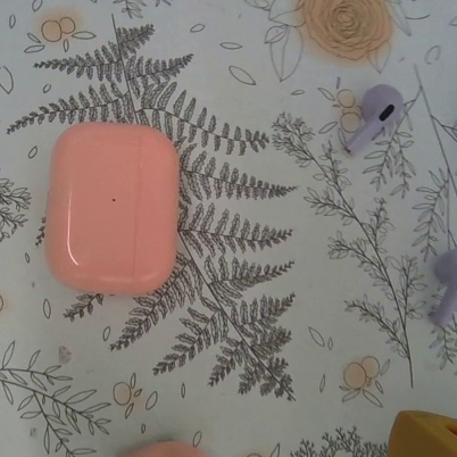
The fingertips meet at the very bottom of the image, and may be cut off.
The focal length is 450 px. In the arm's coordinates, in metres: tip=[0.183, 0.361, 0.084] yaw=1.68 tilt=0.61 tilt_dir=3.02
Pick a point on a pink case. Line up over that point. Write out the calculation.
Pink case: pixel (115, 171)
Going straight down, the gripper lands at: (150, 392)
Error right in the picture: about -0.014 m
Error up in the picture: about 0.075 m
Picture right, in the arm's axes = (cos(yaw), sin(yaw)) = (cos(1.68), sin(1.68)) = (-0.109, 0.994)
Picture up, in the arm's axes = (-sin(yaw), cos(yaw)) = (-0.994, -0.109)
Move = error right * picture right + error up * picture up = -0.014 * (-0.109, 0.994) + 0.075 * (-0.994, -0.109) = (-0.073, -0.022) m
Goal = tip + move = (0.183, 0.361) + (-0.073, -0.022) = (0.110, 0.339) m
Length of the move = sqrt((-0.073)^2 + (-0.022)^2) = 0.076 m
Already lined up (within 0.02 m)? 0.076 >= 0.02, so no
